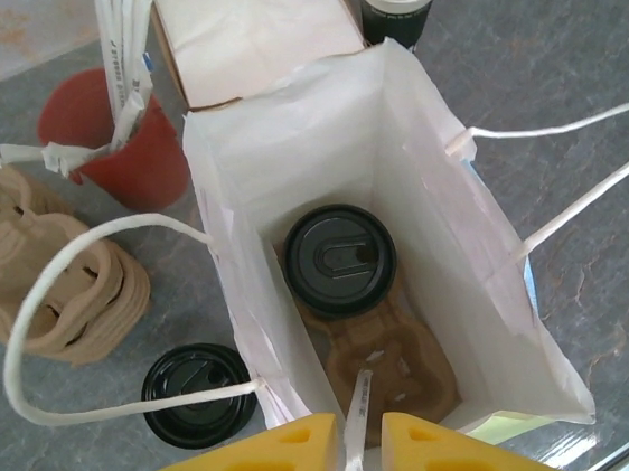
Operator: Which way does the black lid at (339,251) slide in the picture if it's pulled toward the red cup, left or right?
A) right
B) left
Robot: B
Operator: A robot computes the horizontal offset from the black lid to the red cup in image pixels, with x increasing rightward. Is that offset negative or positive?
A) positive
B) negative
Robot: B
